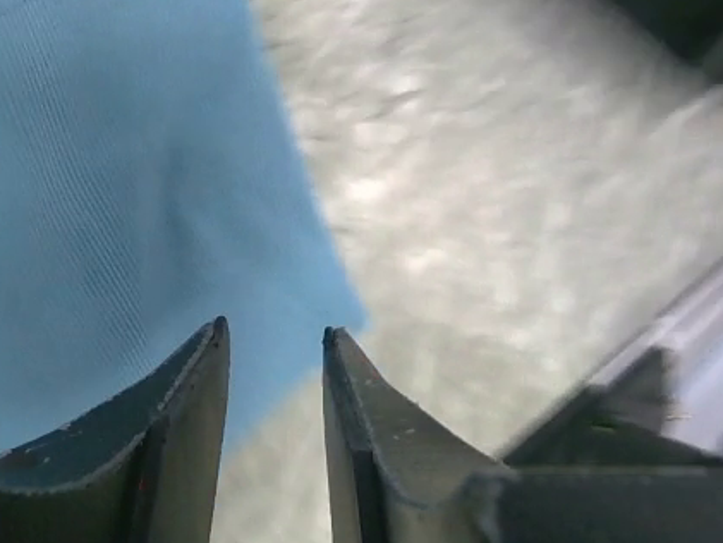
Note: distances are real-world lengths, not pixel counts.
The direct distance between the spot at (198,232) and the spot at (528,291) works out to 202 mm.
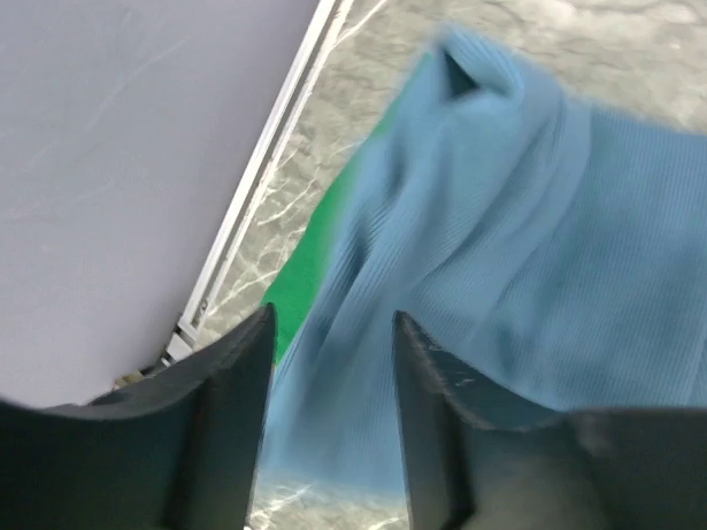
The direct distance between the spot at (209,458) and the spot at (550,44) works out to 240 mm.
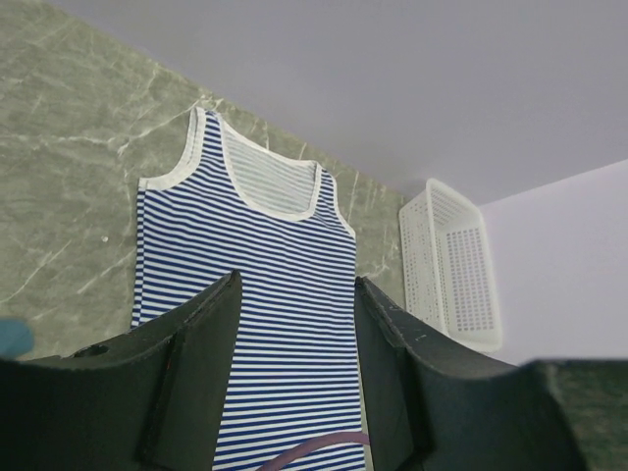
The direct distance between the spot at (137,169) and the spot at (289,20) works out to 269 mm.
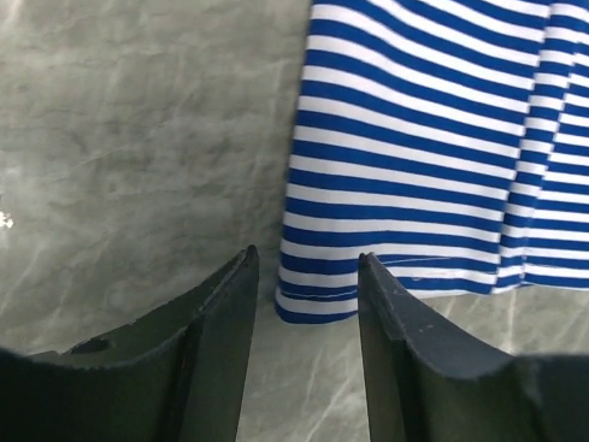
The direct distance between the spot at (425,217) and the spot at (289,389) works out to 89 mm.
